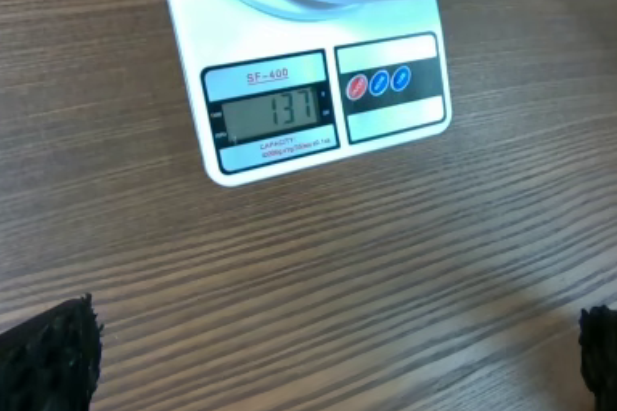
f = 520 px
In the approach direction, what's the distance between the fingertips and the grey display @ (267, 114)? Reply in plain English.
=> Roughly 18.2 cm.
Project the fingertip-to-scale @ (317, 76) vector onto the approach axis: how long is it? Reply in plain English.
=> About 20.0 cm, forward only.
left/right distance from the fingertips to the scale @ (317, 76)
Reply in plain English.
=> Probably 1.9 cm left.
how much do we shift the wrist sideways to center the fingers on the grey display @ (267, 114)
Reply in plain English.
=> 4.4 cm left to line up with the grey display @ (267, 114).
